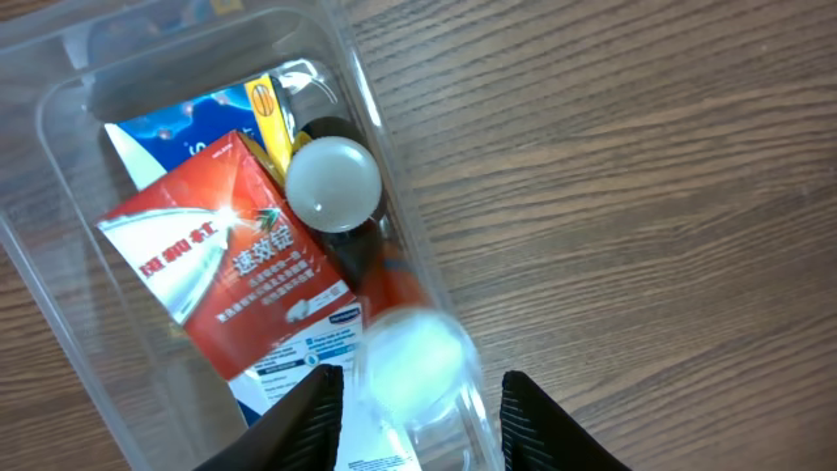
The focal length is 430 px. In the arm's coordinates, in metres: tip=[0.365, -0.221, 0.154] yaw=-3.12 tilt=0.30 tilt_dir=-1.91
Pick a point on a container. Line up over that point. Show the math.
Container: at (106, 60)
Going straight down, the gripper lands at: (389, 247)
Offset right in the image ≈ -0.149 m
Offset up in the image ≈ 0.102 m
Image right, in the arm's axes = (cos(yaw), sin(yaw)) = (cos(-3.12), sin(-3.12)) = (-1.000, -0.022)
Image up, in the arm's axes = (-sin(yaw), cos(yaw)) = (0.022, -1.000)
Move = offset right × image right + offset up × image up = -0.149 × (-1.000, -0.022) + 0.102 × (0.022, -1.000) = (0.151, -0.099) m
Goal = tip + move = (0.365, -0.221) + (0.151, -0.099) = (0.516, -0.320) m
Length of the move = √(0.151² + (-0.099)²) = 0.181 m
Lined up before the move (within 0.02 m)? 0.181 ≥ 0.02, so no
